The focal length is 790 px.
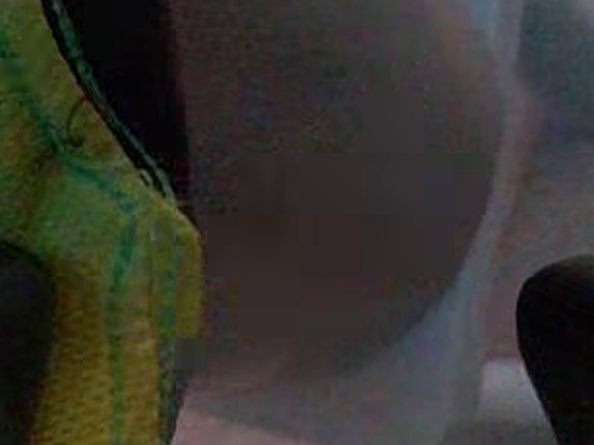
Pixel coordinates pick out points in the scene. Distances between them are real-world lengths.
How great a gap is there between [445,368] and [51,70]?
295 millimetres

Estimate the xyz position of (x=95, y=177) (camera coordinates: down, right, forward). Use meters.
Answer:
(-0.006, -0.026, 0.100)

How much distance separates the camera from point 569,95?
549 millimetres

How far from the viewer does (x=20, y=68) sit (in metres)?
0.09

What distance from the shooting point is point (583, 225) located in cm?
59.4

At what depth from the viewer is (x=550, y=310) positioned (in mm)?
97

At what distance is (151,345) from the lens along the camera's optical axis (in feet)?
0.32

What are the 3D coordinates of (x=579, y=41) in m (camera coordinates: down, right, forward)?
(-0.114, 0.177, 0.511)

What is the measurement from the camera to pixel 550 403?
9.8 cm

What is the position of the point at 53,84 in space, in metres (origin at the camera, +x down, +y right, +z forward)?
(-0.017, -0.030, 0.095)

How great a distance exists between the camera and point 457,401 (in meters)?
0.37

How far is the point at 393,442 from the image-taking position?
0.36 meters

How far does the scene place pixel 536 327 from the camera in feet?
0.33
